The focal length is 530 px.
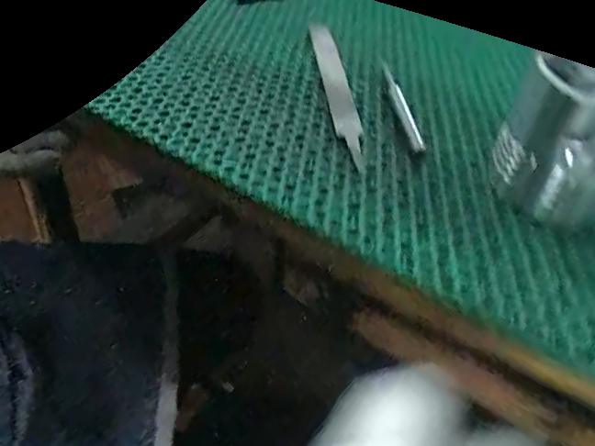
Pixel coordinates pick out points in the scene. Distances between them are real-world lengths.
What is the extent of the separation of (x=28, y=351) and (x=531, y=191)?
363mm

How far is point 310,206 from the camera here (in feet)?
1.05

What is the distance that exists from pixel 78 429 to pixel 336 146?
0.28m

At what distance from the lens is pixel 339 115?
0.38 m

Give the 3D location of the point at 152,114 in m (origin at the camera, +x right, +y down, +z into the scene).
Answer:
(-0.105, -0.079, 0.384)

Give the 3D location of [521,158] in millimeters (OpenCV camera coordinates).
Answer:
(130, -38, 306)

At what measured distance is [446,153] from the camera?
0.36m

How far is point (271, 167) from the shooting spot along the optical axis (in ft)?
1.13

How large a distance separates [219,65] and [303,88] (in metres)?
0.08

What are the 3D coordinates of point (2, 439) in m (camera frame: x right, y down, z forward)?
(-0.205, 0.150, 0.366)

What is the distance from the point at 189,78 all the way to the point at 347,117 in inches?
5.42

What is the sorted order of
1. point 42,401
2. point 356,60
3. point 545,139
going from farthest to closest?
point 356,60, point 42,401, point 545,139

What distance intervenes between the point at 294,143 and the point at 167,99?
10.8 cm

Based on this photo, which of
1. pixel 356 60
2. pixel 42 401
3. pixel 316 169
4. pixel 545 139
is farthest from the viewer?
pixel 356 60

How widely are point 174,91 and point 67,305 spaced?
0.603 feet

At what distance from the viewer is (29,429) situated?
1.234 feet

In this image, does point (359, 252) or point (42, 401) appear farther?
point (42, 401)

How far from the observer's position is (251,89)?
1.369 feet

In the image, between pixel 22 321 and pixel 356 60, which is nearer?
pixel 22 321

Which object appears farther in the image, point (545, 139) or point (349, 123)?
point (349, 123)

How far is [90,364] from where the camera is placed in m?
0.40

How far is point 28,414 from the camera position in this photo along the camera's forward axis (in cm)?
37.9

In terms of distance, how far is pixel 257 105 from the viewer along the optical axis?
0.40m
